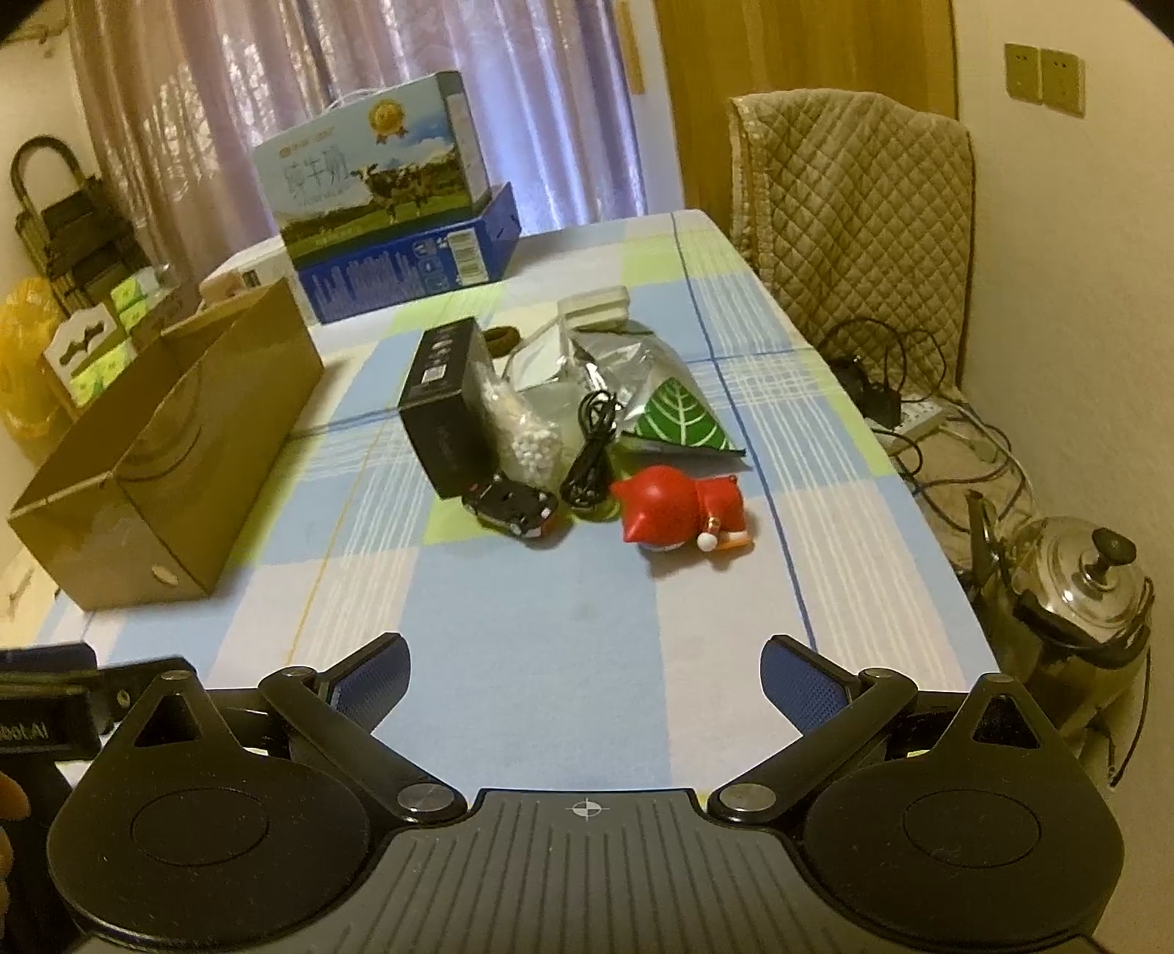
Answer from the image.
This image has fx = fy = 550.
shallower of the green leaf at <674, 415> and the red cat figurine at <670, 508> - the red cat figurine
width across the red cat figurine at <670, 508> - 4.0 cm
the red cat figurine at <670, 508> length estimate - 6.6 cm
